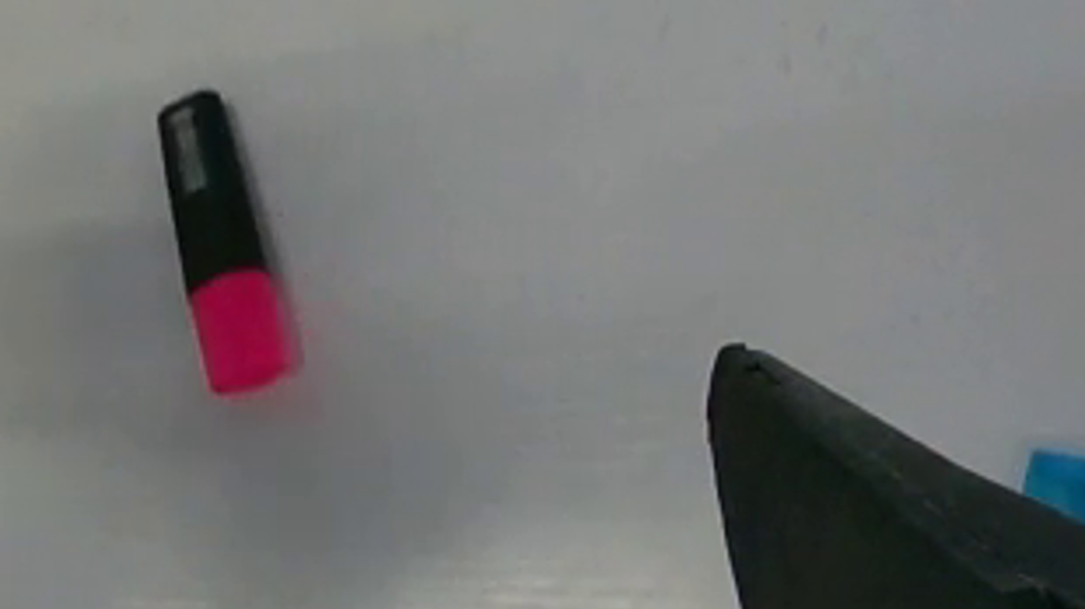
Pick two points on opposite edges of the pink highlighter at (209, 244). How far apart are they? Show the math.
Physical span ≈ 2.6 cm
Edge pixels: (178, 254), (259, 231)
Span in pixels = √((259 − 178)² + (254 − 231)²) = 84 px
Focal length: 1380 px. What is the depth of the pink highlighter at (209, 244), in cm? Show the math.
Distance = focal length × physical span / span in pixels = 1380 × 2.6 / 84 = 42.7 cm
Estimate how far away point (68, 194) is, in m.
0.480
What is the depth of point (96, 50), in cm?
50.0
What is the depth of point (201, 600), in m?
0.405
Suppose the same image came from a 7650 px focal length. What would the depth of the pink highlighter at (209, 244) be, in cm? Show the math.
Distance = focal length × physical span / span in pixels = 7650 × 2.6 / 84 = 236.8 cm
